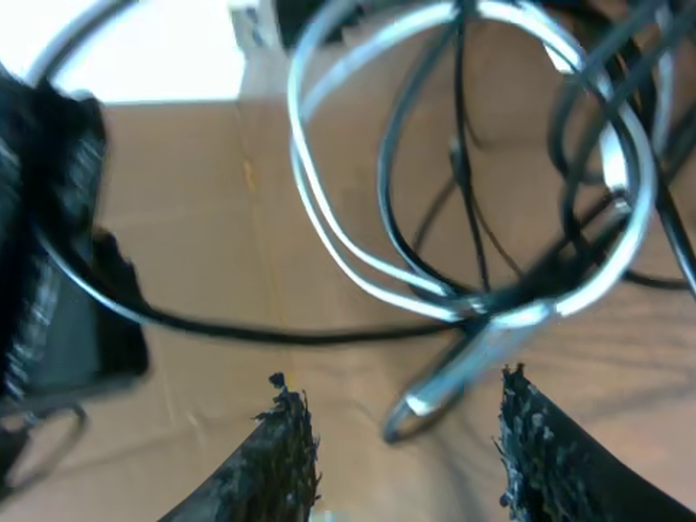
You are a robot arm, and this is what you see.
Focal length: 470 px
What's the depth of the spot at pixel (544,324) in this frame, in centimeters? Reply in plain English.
The depth of the spot at pixel (544,324) is 24.9 cm.
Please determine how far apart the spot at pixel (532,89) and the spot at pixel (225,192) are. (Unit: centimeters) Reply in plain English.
The distance from the spot at pixel (532,89) to the spot at pixel (225,192) is 77.0 cm.
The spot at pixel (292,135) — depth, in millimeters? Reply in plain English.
The spot at pixel (292,135) lies at roughly 637 mm from the camera.
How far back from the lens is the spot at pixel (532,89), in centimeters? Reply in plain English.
Measured from the camera, the spot at pixel (532,89) is 22.7 cm away.
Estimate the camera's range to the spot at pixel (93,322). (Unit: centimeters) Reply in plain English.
The estimated depth of the spot at pixel (93,322) from the camera is 12.9 cm.
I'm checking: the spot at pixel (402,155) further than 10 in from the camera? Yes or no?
yes
